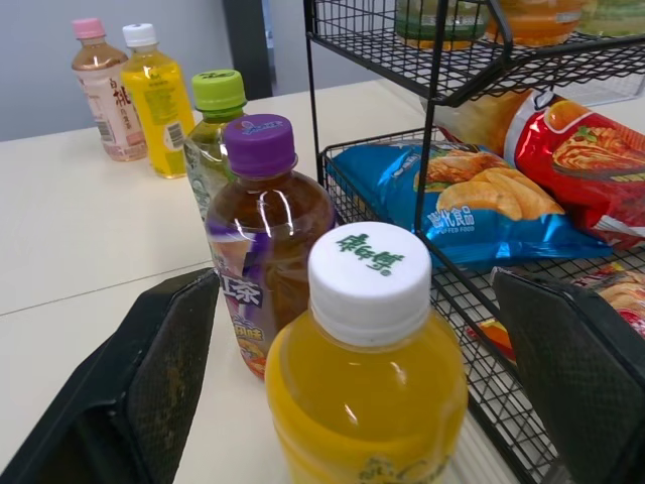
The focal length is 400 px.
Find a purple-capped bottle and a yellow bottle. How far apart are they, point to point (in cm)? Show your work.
Purple-capped bottle: at (264, 232), depth ≈ 17.0 cm
Yellow bottle: at (367, 394), depth ≈ 10.0 cm
Difference in the image plane ≈ 5.6 cm
Depth difference = 17.0 − 10.0 = 7.0 cm
Total distance = √(difference in the image plane² + depth difference²) = √(5.6² + 7.0²) = 9.0 cm
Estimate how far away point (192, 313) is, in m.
0.08
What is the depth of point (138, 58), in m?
0.39
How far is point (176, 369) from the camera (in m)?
0.07
